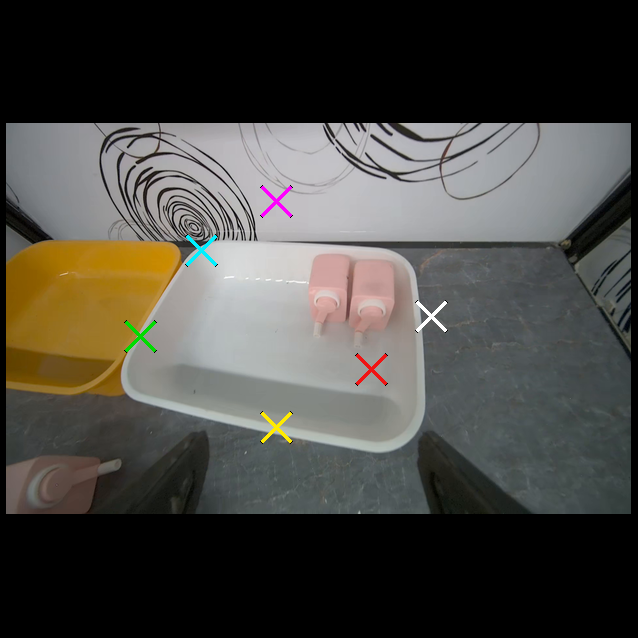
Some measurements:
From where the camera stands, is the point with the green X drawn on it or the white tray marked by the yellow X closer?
the white tray marked by the yellow X
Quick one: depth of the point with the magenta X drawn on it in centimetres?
42.9 cm
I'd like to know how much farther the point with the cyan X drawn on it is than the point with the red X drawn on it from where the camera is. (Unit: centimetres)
6.0 cm
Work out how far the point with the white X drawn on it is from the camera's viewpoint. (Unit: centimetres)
33.8 cm
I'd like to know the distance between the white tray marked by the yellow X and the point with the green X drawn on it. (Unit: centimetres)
21.7 cm
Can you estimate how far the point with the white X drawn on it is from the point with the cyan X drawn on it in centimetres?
38.3 cm
